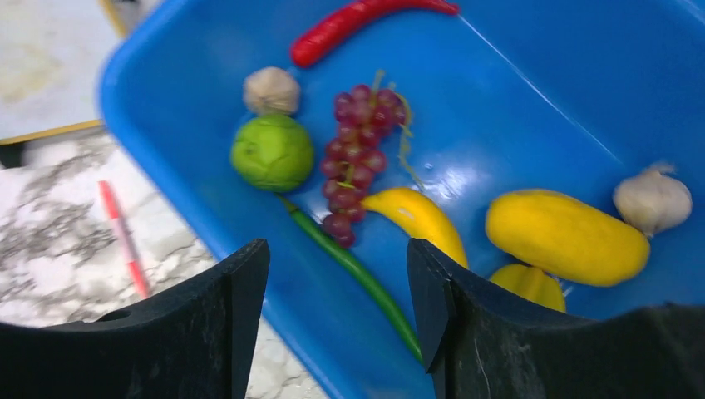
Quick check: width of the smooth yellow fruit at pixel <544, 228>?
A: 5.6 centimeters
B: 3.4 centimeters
A
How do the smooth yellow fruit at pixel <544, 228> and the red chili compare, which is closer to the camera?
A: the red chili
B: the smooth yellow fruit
B
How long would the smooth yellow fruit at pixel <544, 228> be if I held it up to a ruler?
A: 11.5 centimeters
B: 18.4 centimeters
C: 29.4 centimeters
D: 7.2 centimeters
A
